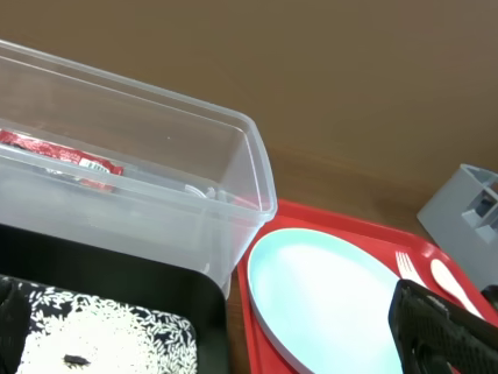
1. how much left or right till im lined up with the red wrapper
6.7in left
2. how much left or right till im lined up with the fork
9.0in right
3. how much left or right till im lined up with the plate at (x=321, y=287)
4.3in right
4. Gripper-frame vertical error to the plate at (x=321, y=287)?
7.7in down
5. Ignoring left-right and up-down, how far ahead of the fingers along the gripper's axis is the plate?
8.2in
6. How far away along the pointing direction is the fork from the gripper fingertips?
10.5in
